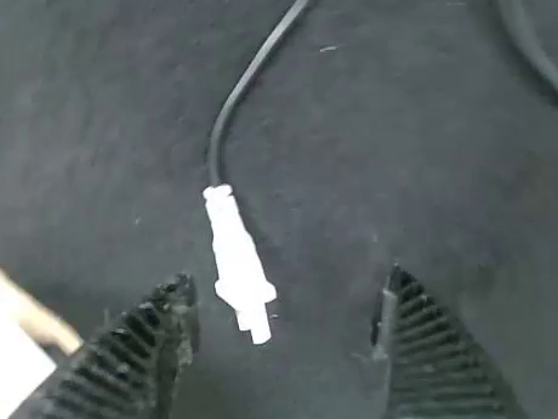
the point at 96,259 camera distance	18.0 centimetres
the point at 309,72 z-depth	16.6 centimetres
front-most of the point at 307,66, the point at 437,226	the point at 307,66
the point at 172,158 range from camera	17.0 centimetres
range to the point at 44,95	15.7 centimetres
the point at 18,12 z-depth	14.8 centimetres
